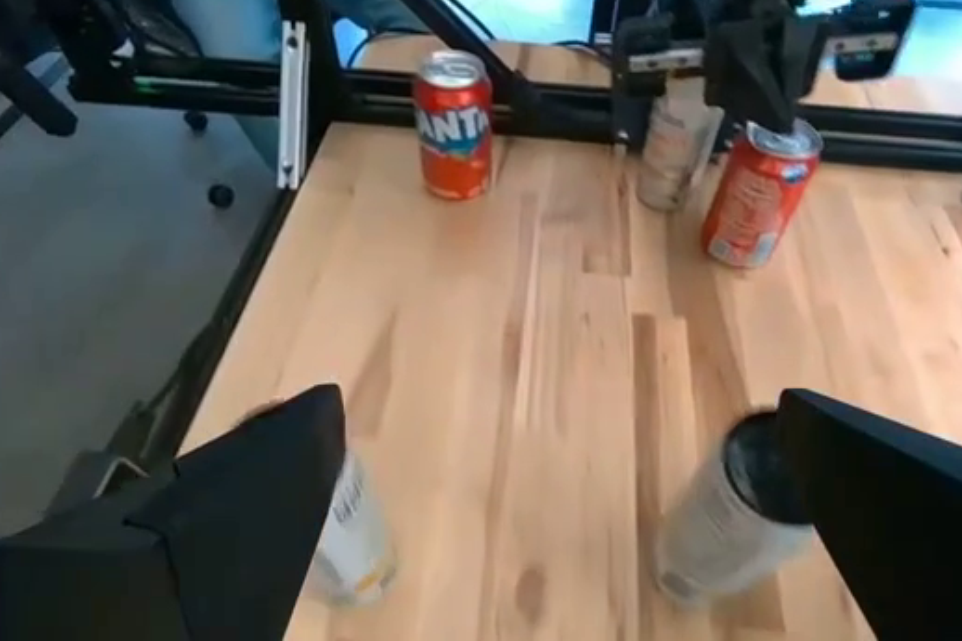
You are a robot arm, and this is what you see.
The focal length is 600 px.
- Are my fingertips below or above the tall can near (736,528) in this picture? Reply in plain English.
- The fingertips appear above the tall can near (736,528) in the picture.
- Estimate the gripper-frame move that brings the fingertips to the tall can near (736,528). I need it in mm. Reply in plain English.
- 84 millimetres to the right, 127 millimetres down and 115 millimetres forward to get there.
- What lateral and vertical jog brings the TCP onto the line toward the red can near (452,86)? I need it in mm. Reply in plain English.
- Correction is 65 millimetres to the left and 52 millimetres up.
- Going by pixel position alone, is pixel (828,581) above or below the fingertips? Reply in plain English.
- In the photo, pixel (828,581) is below the fingertips.
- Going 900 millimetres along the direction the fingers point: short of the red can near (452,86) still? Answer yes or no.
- no
